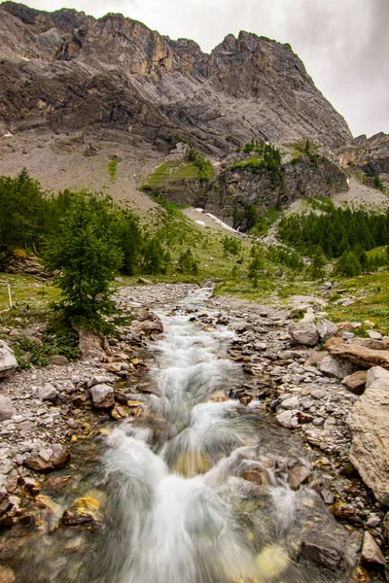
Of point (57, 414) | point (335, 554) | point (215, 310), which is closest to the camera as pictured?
point (335, 554)

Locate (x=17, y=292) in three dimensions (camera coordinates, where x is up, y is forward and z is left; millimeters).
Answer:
(-116, 24219, 14057)

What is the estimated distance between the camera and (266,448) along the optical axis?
9562 millimetres

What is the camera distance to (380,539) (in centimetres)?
629

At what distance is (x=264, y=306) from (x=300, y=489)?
81.3ft

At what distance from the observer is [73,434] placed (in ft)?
32.1

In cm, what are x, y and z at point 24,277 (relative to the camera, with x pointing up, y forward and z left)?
(157, 3397, 1885)

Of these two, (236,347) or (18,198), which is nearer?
(236,347)

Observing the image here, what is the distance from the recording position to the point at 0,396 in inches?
386

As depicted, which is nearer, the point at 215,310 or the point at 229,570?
the point at 229,570

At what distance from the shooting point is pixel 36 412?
33.1 ft

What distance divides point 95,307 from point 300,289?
34.8 m

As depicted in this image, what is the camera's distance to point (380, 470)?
23.3ft

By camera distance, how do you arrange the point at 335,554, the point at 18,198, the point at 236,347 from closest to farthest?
1. the point at 335,554
2. the point at 236,347
3. the point at 18,198

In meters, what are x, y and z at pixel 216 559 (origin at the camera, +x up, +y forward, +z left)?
(-6.14, 7.00, -0.50)

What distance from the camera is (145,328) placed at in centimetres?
2111

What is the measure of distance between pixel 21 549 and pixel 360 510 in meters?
7.46

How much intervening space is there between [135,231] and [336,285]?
38176mm

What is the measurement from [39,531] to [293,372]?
10.9m

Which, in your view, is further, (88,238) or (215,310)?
(215,310)

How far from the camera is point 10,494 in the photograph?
7297 mm

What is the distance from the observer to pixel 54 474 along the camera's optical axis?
327 inches

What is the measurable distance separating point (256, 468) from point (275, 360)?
26.1 ft
